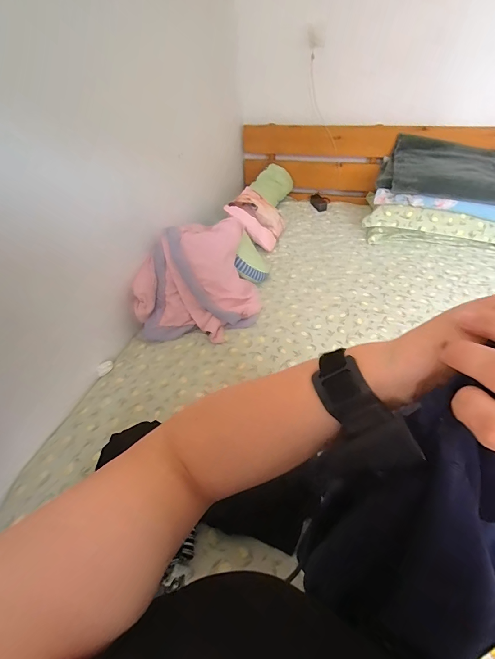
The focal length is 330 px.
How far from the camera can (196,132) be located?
1590 millimetres

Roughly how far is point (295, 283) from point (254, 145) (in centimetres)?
97.9

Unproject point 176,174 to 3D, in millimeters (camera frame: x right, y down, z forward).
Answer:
(-325, -714, 1508)

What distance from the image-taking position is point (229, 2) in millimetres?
1620

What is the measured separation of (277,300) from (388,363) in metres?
1.104

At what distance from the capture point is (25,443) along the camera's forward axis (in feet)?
2.904

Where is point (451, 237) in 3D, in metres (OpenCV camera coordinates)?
(0.963, -0.433, 1.545)

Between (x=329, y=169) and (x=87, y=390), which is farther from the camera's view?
(x=329, y=169)

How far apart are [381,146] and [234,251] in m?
1.106

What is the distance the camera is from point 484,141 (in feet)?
5.025

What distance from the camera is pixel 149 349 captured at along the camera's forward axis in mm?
1170

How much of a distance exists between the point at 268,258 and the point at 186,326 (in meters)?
0.559

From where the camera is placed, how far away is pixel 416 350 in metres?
0.219

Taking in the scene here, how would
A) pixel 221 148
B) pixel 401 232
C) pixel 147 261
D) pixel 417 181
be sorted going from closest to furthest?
pixel 147 261 → pixel 417 181 → pixel 401 232 → pixel 221 148

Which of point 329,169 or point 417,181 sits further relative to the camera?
point 329,169

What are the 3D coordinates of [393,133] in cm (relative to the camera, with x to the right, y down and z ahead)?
(74.4, -99.9, 166.4)

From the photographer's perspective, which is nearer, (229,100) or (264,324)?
(264,324)

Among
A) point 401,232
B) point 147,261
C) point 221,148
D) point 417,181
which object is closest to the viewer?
point 147,261

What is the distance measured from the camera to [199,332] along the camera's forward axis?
1.208 meters

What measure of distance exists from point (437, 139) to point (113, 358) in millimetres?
1772

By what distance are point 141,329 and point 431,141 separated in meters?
1.608

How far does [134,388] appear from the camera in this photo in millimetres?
1057

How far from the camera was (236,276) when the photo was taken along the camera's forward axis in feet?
4.085
